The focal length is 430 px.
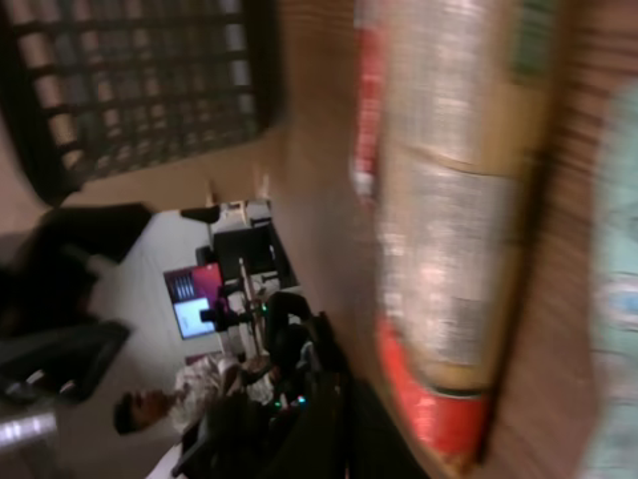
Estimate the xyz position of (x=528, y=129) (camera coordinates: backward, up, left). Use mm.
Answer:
(-119, 32, -60)

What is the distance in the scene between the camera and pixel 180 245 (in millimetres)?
3776

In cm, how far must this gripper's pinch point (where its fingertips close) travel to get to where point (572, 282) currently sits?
8.2

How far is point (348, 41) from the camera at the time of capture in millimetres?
274

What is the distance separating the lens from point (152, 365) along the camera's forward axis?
378.6 centimetres

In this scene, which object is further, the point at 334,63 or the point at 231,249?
the point at 231,249

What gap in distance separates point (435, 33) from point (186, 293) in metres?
3.761

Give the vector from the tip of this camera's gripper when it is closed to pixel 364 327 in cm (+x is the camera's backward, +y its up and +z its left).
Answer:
(-26.4, -3.9, -3.2)

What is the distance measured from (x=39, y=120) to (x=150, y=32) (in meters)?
0.136

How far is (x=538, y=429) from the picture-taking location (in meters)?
0.156

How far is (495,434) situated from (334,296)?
0.271 meters

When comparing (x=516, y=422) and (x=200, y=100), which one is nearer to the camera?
(x=516, y=422)

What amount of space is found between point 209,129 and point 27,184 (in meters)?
0.188

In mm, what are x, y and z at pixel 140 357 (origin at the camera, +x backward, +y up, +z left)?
(-3772, -1000, 1510)

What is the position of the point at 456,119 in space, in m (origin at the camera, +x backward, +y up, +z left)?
(-0.123, 0.035, -0.040)

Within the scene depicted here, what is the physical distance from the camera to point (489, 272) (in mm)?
143

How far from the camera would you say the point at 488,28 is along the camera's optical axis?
10.8cm

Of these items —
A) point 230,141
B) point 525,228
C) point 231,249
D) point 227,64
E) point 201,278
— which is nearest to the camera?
point 525,228

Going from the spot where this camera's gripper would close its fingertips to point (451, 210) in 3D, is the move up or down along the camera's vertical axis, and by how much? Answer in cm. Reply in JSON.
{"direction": "up", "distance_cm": 4.4}

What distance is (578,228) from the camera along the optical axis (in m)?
0.121

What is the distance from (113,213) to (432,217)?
0.975ft

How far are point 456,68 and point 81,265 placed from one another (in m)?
0.345

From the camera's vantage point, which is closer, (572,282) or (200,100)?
(572,282)

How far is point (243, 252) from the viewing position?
344.7 centimetres

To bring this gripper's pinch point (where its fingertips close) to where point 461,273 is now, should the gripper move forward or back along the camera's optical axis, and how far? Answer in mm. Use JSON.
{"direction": "forward", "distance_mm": 51}

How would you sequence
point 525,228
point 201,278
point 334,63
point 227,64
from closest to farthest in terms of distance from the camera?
1. point 525,228
2. point 334,63
3. point 227,64
4. point 201,278

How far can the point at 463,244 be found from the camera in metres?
0.141
